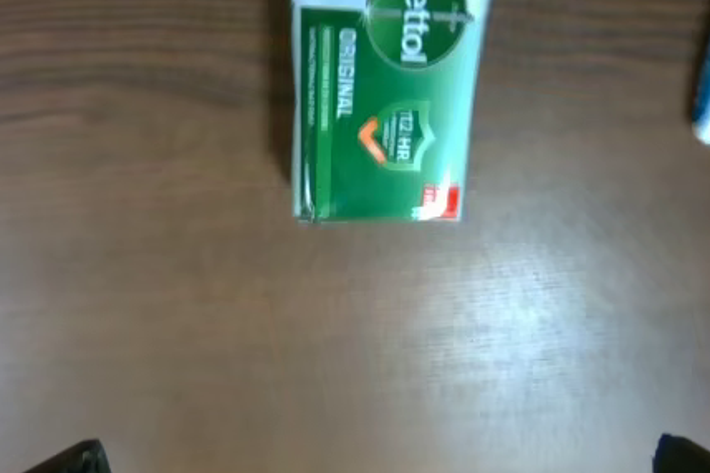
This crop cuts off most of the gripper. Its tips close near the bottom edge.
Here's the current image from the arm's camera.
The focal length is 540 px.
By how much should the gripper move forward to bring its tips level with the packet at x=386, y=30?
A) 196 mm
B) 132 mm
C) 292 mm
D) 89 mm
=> D
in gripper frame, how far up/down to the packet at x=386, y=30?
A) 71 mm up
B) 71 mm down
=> A
